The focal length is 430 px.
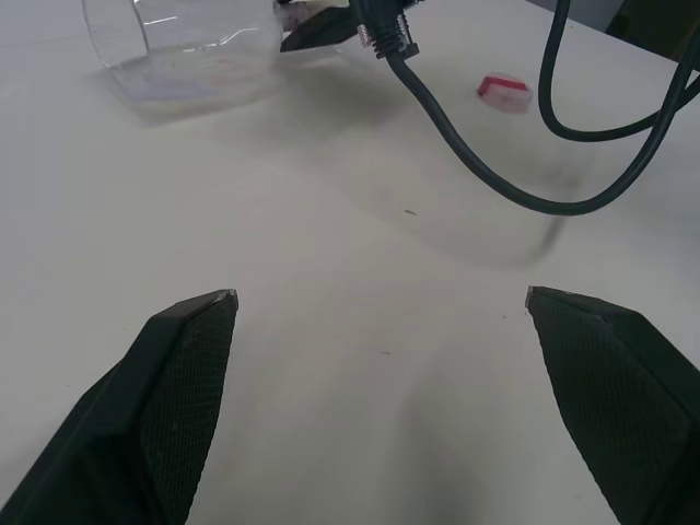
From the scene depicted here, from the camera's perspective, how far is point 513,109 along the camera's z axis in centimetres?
30.6

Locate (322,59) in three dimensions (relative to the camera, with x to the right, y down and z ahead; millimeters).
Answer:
(-21, -143, 299)

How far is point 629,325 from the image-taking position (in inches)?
2.93

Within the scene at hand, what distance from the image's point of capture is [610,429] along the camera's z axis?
0.232 feet

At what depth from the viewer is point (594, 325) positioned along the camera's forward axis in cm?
7.8

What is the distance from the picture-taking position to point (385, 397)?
5.25 inches

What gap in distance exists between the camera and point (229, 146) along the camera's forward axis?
0.702 feet

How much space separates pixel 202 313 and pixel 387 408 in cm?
7.1

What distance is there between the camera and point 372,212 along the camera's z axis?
0.197 metres

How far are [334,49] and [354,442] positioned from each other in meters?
0.283

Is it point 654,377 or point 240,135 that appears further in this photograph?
point 240,135

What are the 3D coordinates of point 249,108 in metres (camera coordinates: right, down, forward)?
(-0.057, -0.087, 0.241)

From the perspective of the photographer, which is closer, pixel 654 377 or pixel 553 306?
pixel 654 377

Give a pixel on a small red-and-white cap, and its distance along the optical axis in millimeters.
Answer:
[503, 91], 302 millimeters

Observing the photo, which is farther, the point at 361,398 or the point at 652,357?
the point at 361,398

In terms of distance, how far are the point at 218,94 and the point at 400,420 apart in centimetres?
20.5

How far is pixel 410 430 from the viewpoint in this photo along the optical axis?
0.419 ft

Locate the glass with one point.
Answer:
(185,45)

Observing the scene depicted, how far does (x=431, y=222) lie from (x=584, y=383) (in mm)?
129
